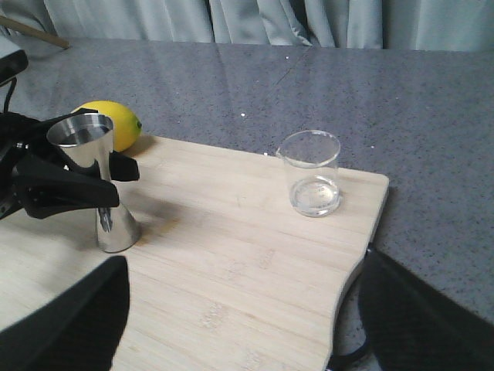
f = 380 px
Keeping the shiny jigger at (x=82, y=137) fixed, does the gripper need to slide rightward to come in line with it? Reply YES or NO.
NO.

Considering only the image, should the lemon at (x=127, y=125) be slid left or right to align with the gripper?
Right.

